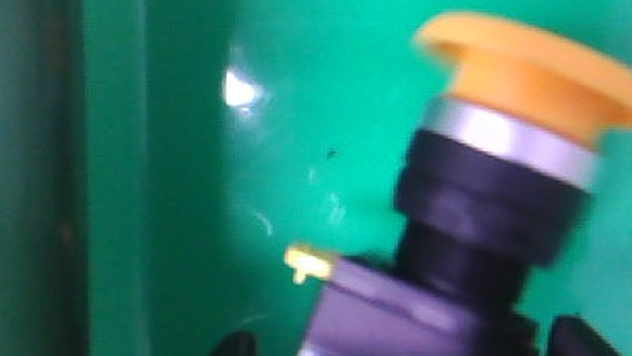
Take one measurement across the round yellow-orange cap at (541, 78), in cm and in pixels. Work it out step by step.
Actual size: about 1.2 cm
Edges: (526, 121), (557, 35)
Size in pixels = sqrt((557 - 526)^2 + (121 - 35)^2) = 91 px
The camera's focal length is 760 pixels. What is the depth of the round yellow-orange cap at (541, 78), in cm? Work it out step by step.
Depth = focal length * actual size / size in pixels = 760 * 1.2 / 91 = 10.0 cm
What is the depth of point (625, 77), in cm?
10.6
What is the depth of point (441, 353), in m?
0.10
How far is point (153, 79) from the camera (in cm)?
14.5
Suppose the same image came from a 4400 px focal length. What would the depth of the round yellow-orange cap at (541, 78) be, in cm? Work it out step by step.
Depth = focal length * actual size / size in pixels = 4400 * 1.2 / 91 = 58.0 cm
